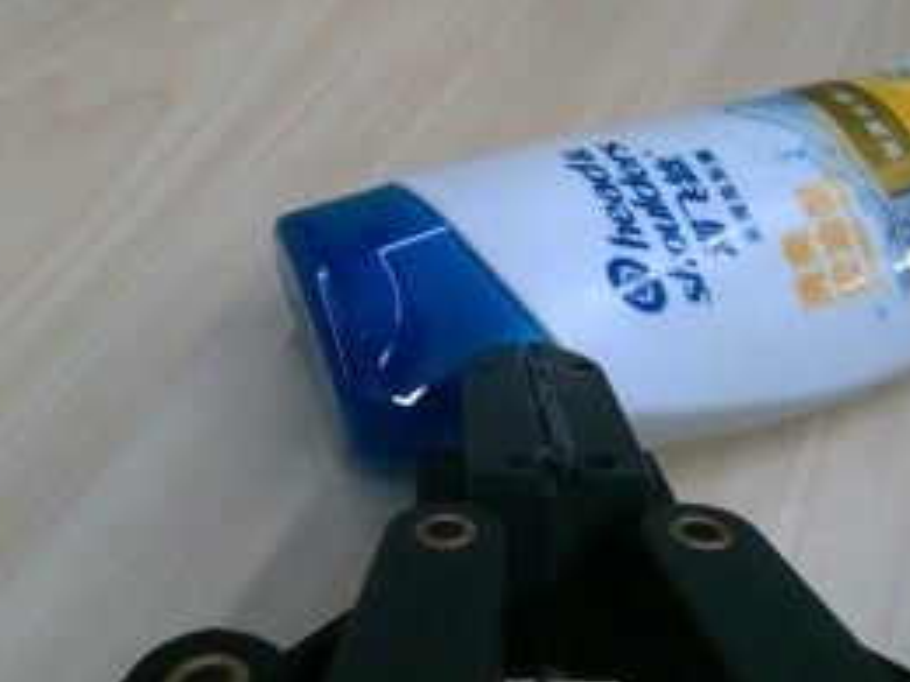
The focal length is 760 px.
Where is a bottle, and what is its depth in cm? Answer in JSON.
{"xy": [764, 246], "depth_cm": 12.6}
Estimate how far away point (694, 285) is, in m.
0.12
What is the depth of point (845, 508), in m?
0.14
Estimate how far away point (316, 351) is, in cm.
12.5
